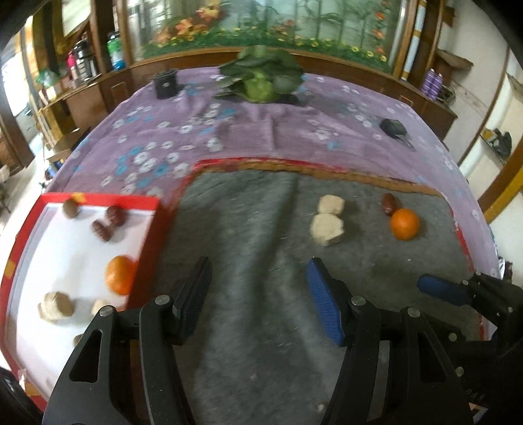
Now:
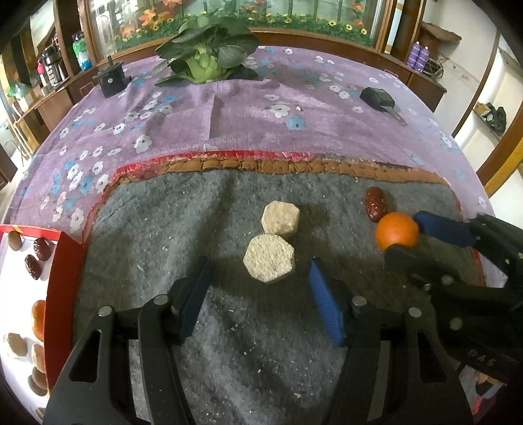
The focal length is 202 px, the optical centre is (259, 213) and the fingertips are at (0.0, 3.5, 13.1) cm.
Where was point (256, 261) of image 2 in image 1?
[318, 228]
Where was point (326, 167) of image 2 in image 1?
[357, 178]
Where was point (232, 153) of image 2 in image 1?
[295, 161]
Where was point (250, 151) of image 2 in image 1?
[307, 162]
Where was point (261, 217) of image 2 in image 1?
[318, 204]
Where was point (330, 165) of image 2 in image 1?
[359, 177]
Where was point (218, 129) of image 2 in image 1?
[278, 143]
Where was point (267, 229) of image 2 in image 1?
[323, 211]
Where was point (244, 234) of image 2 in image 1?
[307, 214]
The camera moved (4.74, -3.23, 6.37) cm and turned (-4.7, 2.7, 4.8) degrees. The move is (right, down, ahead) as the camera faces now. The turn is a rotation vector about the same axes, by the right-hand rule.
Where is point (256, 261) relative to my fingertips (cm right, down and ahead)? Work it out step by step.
Match in image 1: (318, 228)
Lens distortion: small
Corrected for the turn = (318, 228) rotated by (4.7, -2.7, -4.8) degrees = (308, 207)
Shift in y = 207 - 261 = -54 px
Pixels from centre = 207 - 213 = -6 px
Depth = (focal length * move down - pixels from centre * move ahead) / shift = (202 * (-3.23) - (-6) * 6.37) / (-54) = (-652.46 - (-38.22)) / (-54) = -614.24 / (-54) = 11.4 cm
Right of the camera = (x - centre x) * depth / focal length = (256 - 259) * 11.4 / 202 = -0.2 cm
Down from the camera = (y - centre y) * depth / focal length = (261 - 213) * 11.4 / 202 = 2.7 cm
From the fingertips = (right, down, depth) - fingertips = (-0.2, 2.7, 11.4) - (0.0, 3.5, 13.1) = (-0.2, -0.8, -1.7) cm
Between the fingers? maybe
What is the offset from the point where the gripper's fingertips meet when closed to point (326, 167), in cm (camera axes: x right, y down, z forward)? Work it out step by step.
Match in image 1: (357, 178)
Lens distortion: too large to triangulate
Depth ~ 16.2 cm
Right of the camera ~ 5.7 cm
Down from the camera ~ -3.9 cm
From the fingertips = (right, down, depth) - fingertips = (5.7, -3.9, 16.2) - (0.0, 3.5, 13.1) = (5.7, -7.4, 3.1) cm
Between the fingers? no
